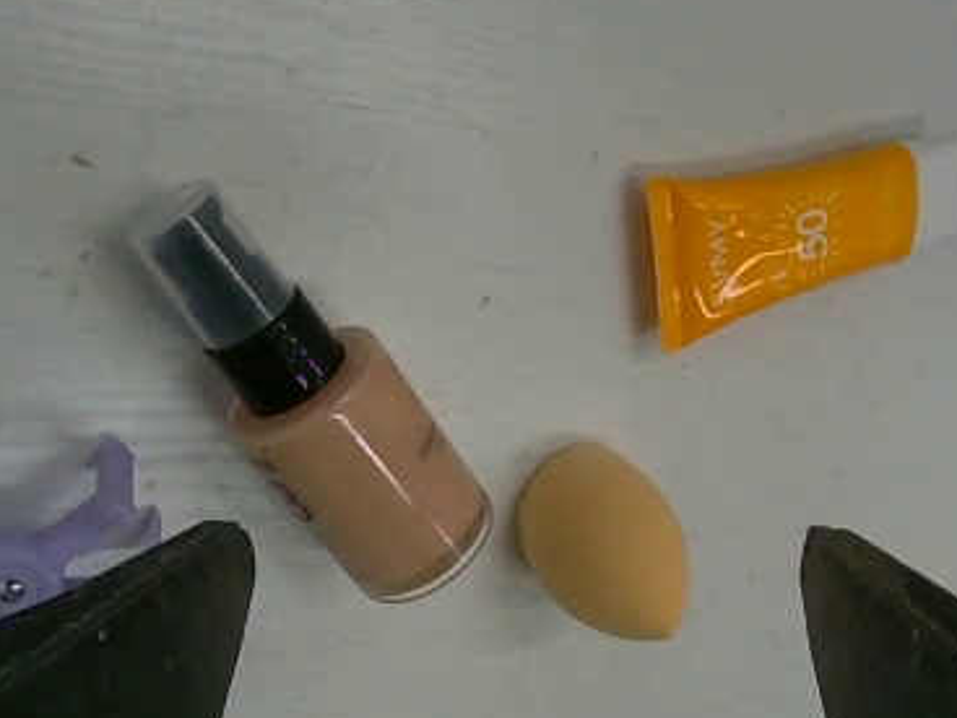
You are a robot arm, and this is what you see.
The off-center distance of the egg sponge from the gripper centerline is 1.6 cm right.
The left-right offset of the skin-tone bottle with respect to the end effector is 4.0 cm left.
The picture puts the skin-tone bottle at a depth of 20.3 cm.
